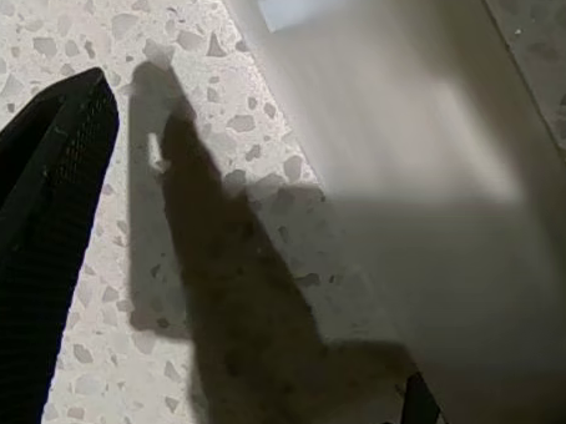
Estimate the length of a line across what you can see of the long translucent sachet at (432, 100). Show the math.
Physical span ≈ 4.0 cm
Opposite edges: (309, 163), (515, 59)
Apparent span = sqrt((515 - 309)^2 + (163 - 59)^2) = 231 px
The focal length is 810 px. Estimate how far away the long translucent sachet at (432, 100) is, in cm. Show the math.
Depth = focal length * physical span / apparent span = 810 * 4.0 / 231 = 14.0 cm
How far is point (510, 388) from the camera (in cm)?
13.9
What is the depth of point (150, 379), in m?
0.161
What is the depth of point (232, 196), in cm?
15.2
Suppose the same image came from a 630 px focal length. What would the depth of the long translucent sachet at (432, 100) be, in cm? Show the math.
Depth = focal length * physical span / apparent span = 630 * 4.0 / 231 = 10.9 cm
